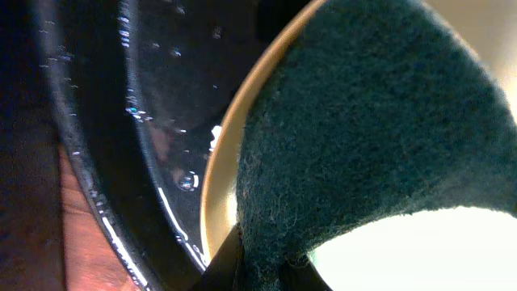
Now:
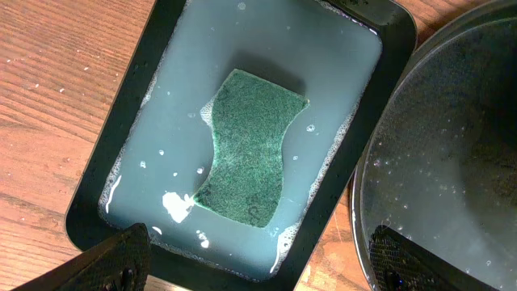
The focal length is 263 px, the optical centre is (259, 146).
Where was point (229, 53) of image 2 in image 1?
out of view
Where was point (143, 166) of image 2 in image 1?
out of view
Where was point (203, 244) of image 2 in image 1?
out of view
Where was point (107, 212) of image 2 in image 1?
out of view
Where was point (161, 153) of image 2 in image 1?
out of view
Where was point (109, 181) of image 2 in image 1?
out of view
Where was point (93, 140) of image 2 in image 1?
out of view
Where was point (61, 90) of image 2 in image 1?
out of view
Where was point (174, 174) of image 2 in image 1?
out of view
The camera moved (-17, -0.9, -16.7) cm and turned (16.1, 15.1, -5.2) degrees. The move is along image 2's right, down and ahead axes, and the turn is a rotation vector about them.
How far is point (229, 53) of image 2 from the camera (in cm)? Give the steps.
Same point in image 1: out of view, so can't triangulate
Depth by eye ≈ 22.4 cm
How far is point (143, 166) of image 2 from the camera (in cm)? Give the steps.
Same point in image 1: out of view, so can't triangulate
Depth by eye ≈ 23.0 cm
